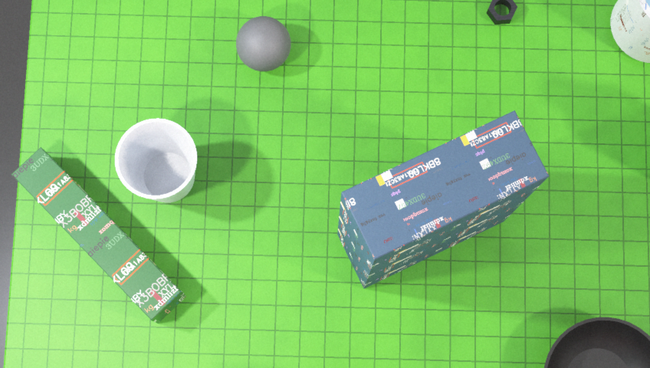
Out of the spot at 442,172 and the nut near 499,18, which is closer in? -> spot at 442,172
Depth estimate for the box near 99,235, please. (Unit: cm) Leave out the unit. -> 108.8
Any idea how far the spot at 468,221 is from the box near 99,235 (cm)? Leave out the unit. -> 35.1
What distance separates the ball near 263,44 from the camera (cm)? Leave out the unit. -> 111.6
